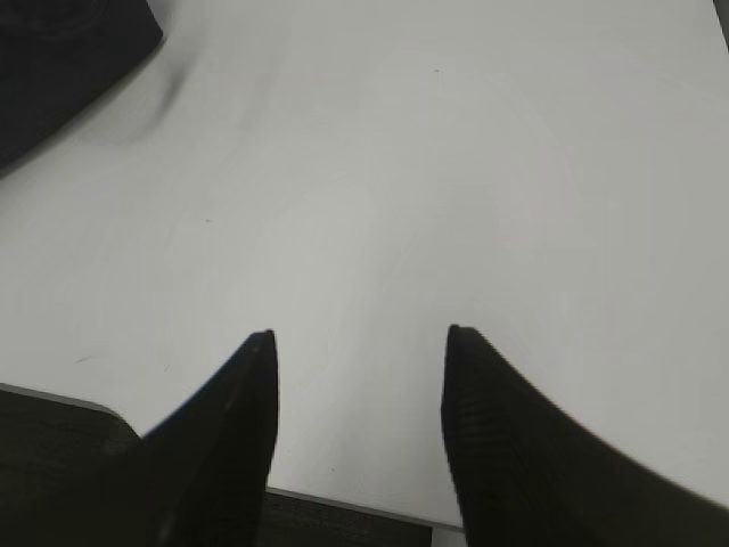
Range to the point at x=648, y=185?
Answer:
Around 462 millimeters.
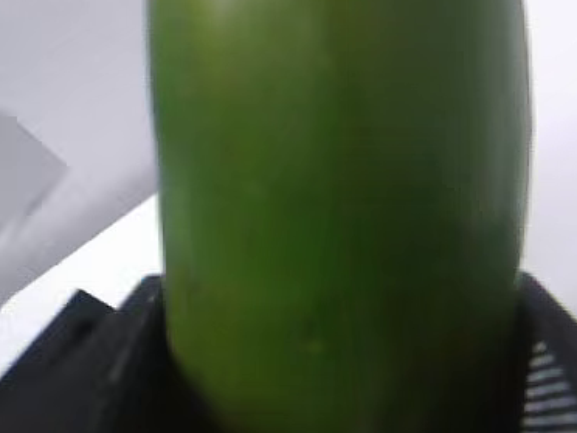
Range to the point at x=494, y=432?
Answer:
Around 104 millimeters.
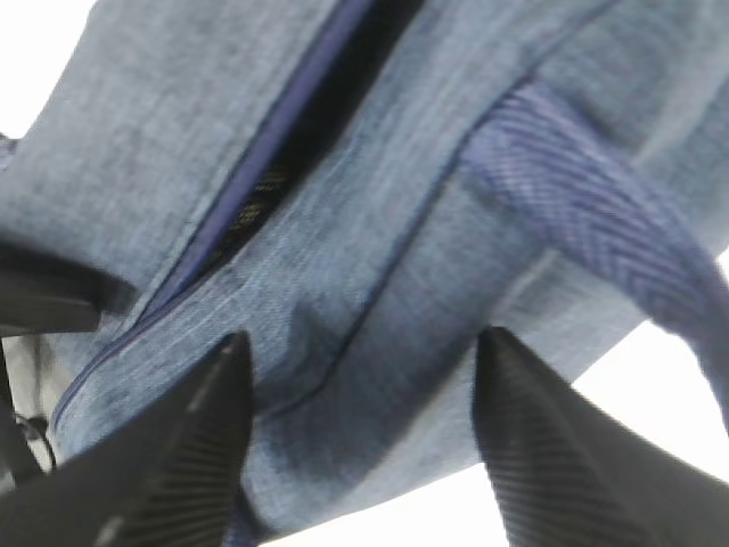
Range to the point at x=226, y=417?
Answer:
Around 99 millimeters.
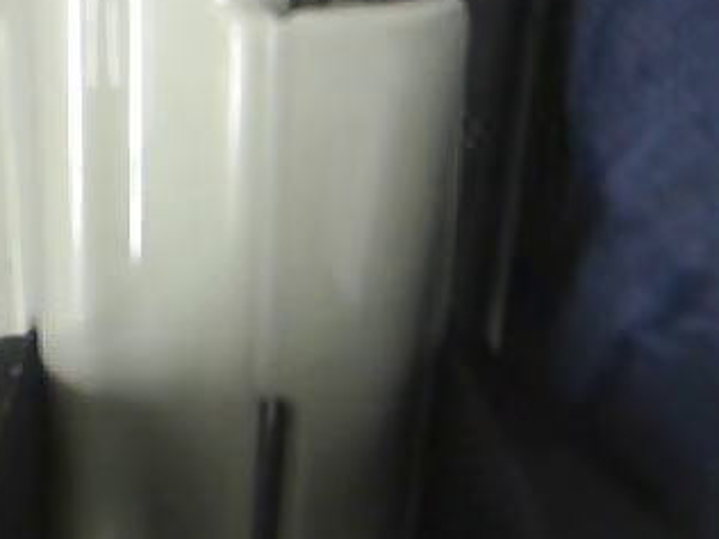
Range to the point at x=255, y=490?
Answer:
Around 95 millimeters.
